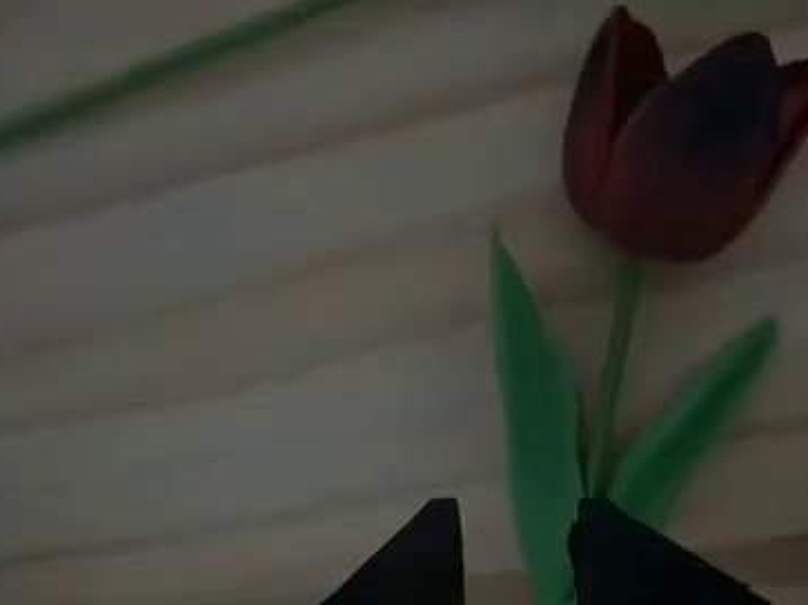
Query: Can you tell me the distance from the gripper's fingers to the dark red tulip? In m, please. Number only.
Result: 0.081
